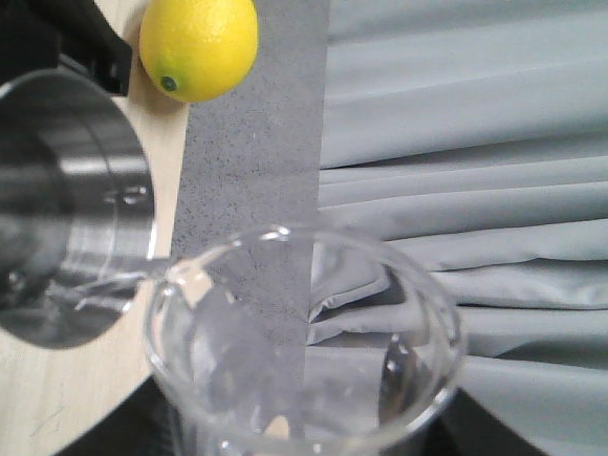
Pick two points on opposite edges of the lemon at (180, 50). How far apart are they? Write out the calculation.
Actual size ≈ 6.6 cm
Opposite edges: (139, 50), (256, 50)
Size in the image = 256 - 139 = 117 px
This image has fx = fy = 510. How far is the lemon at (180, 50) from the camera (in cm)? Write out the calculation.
Depth = focal length × actual size / size in the image = 510 × 6.6 / 117 = 28.8 cm
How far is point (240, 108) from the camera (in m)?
0.465
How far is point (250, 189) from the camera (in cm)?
48.0
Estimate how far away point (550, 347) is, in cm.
52.7
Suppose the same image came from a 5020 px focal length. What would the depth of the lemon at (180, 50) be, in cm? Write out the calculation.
Depth = focal length × actual size / size in the image = 5020 × 6.6 / 117 = 283.2 cm
